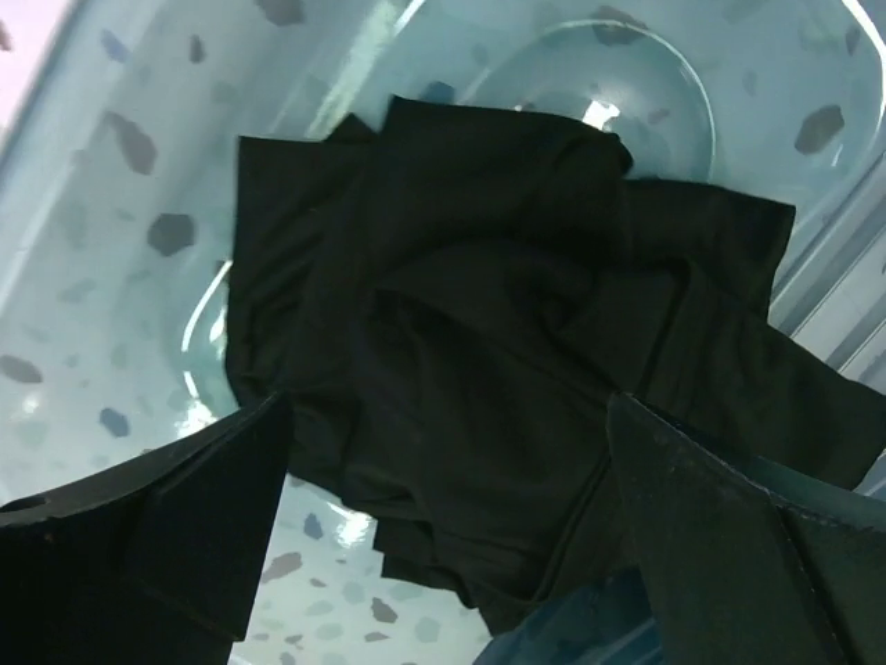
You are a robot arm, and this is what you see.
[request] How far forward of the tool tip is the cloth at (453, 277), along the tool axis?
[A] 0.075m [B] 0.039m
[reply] B
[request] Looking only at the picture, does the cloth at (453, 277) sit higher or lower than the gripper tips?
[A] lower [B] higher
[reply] B
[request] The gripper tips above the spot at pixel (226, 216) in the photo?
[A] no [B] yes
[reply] A
